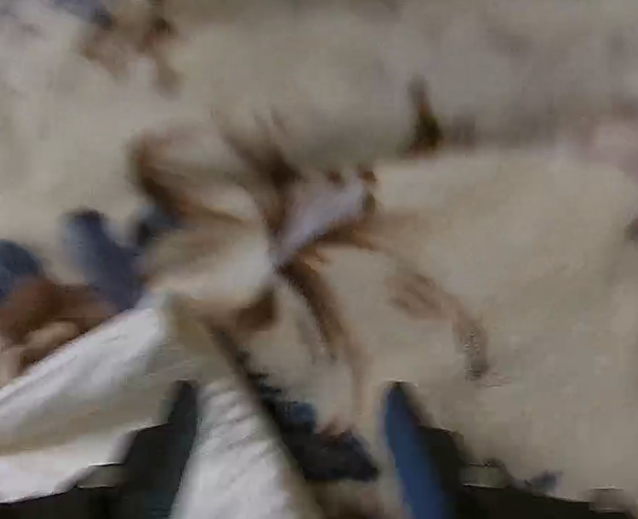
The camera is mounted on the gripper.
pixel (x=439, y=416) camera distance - 14.0 cm
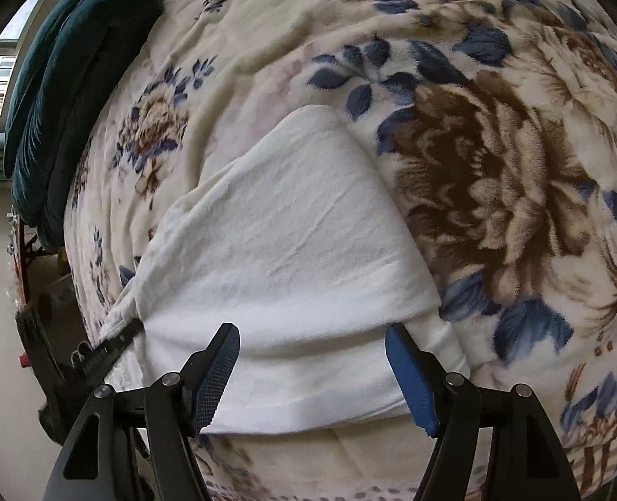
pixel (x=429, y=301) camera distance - 10.9 cm
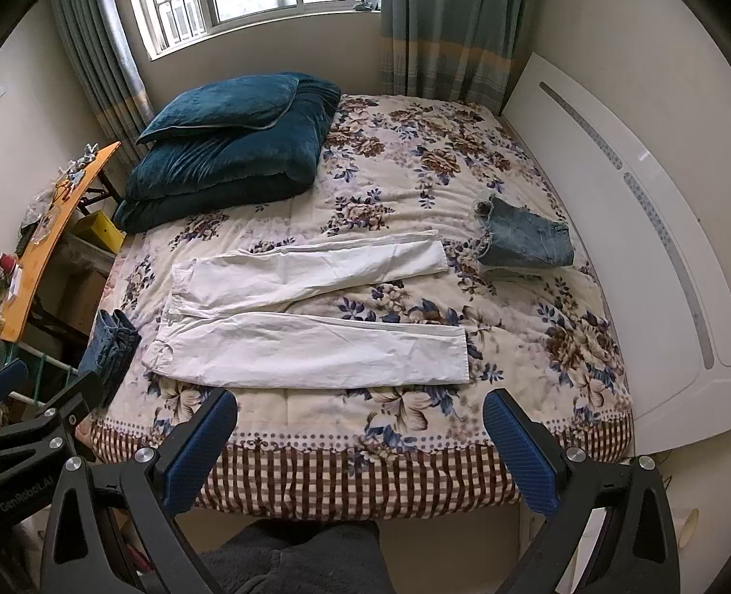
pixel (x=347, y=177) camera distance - 106.4 cm
